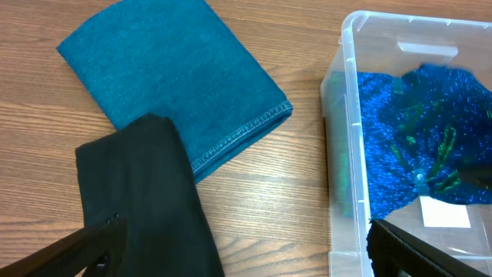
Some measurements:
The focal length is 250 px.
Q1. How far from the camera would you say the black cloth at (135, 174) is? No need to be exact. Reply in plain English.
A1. The distance between the lens and the black cloth at (135, 174) is 29 centimetres.

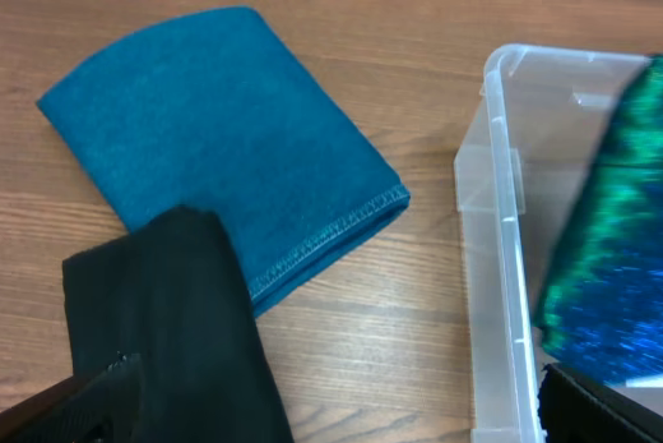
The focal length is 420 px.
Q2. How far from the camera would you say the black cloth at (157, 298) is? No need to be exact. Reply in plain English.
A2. The distance between the lens and the black cloth at (157, 298) is 30 centimetres.

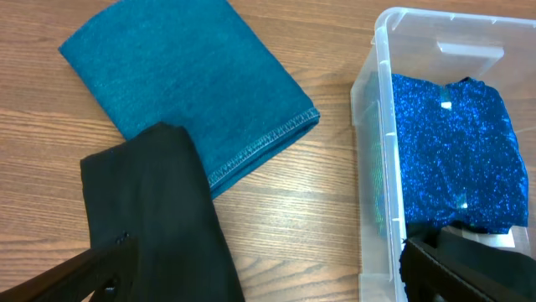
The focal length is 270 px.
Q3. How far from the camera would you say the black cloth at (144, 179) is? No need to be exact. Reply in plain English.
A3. The distance between the lens and the black cloth at (144, 179) is 29 centimetres.

